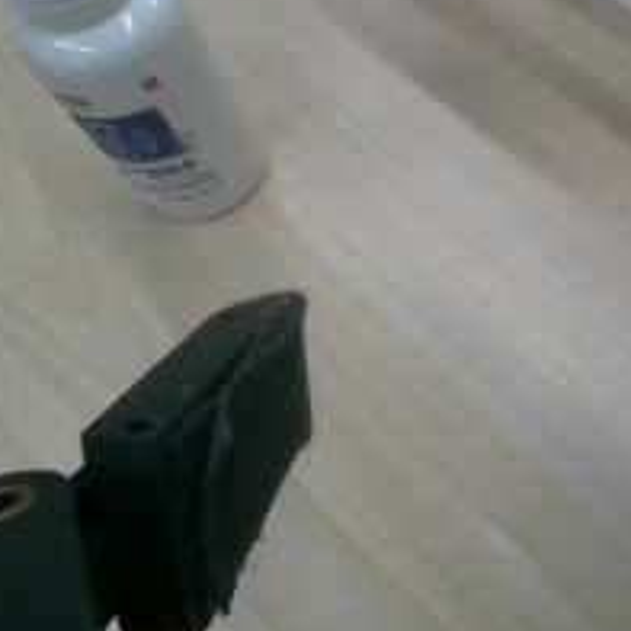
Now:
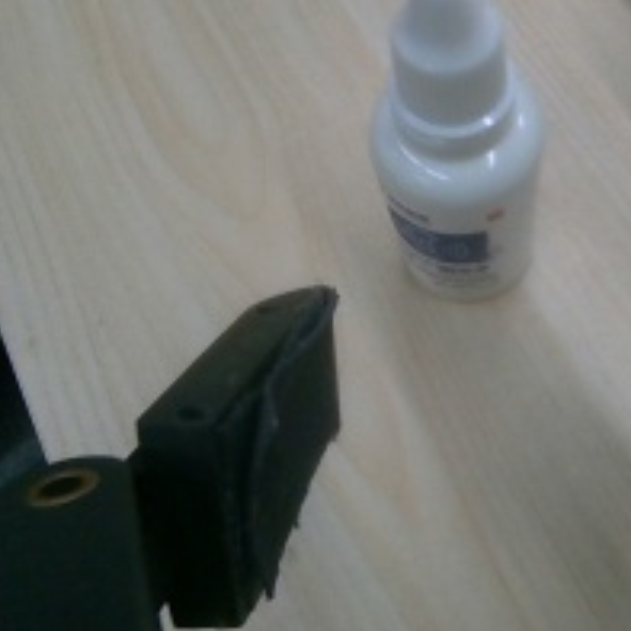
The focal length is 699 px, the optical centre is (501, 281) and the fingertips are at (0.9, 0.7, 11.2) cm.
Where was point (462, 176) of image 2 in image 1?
[102, 45]
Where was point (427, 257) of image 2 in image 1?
[130, 163]
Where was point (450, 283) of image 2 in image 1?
[173, 194]
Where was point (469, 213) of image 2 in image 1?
[121, 84]
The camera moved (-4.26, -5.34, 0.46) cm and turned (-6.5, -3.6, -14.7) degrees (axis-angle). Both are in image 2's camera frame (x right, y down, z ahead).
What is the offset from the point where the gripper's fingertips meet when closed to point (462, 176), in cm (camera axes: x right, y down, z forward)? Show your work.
Match in image 1: (102, 45)
Lens distortion: small
With the camera's turn undone = (102, 45) rotated by (6.5, 3.6, 14.7) degrees = (222, -130)
Shift in y = -130 - 176 = -306 px
Pixels from centre = -130 - 281 = -411 px
Depth = (focal length * move down - pixels from centre * move ahead) / shift = (699 * (-5.34) - (-411) * 0.46) / (-306) = (-3732.66 - (-189.06)) / (-306) = -3543.6 / (-306) = 11.6 cm
Right of the camera = (x - centre x) * depth / focal length = (462 - 501) * 11.6 / 699 = -0.6 cm
Down from the camera = (y - centre y) * depth / focal length = (176 - 281) * 11.6 / 699 = -1.7 cm
From the fingertips = (right, down, depth) - fingertips = (-0.6, -1.7, 11.6) - (0.9, 0.7, 11.2) = (-1.5, -2.4, 0.4) cm
Would the fingertips close on that exact spot? no
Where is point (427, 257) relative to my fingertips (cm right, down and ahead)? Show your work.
Match in image 1: (130, 163)
Lens distortion: small
With the camera's turn undone = (130, 163) rotated by (6.5, 3.6, 14.7) degrees = (225, -1)
Shift in y = -1 - 257 = -258 px
Pixels from centre = -1 - 281 = -282 px
Depth = (focal length * move down - pixels from centre * move ahead) / shift = (699 * (-5.34) - (-282) * 0.46) / (-258) = (-3732.66 - (-129.72)) / (-258) = -3602.94 / (-258) = 14.0 cm
Right of the camera = (x - centre x) * depth / focal length = (427 - 501) * 14.0 / 699 = -1.5 cm
Down from the camera = (y - centre y) * depth / focal length = (257 - 281) * 14.0 / 699 = -0.5 cm
From the fingertips = (right, down, depth) - fingertips = (-1.5, -0.5, 14.0) - (0.9, 0.7, 11.2) = (-2.4, -1.2, 2.8) cm
Would the fingertips close on that exact spot? no
